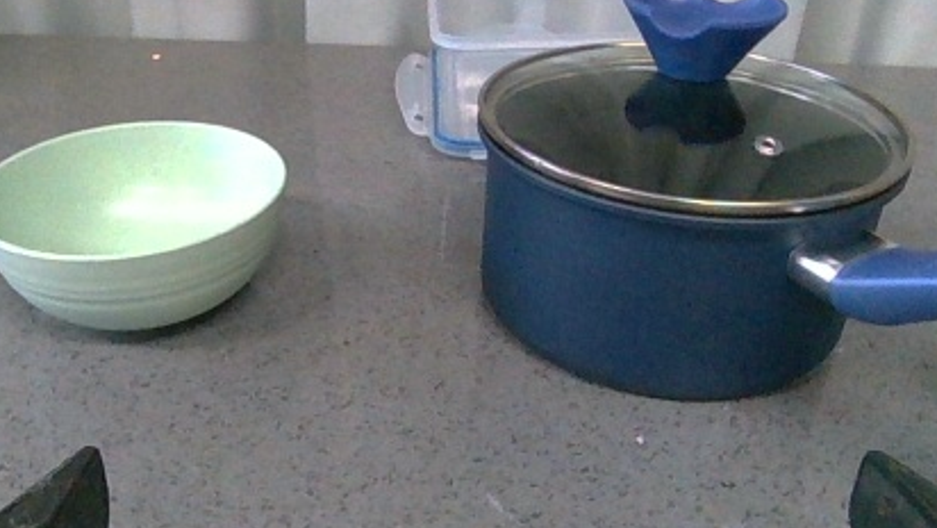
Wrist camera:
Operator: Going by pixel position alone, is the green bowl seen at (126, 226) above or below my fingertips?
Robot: Above.
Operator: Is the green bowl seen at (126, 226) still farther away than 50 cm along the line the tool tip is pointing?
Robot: No.
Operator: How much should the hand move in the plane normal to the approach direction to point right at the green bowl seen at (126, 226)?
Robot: 13.6 cm left, then 13.2 cm down.
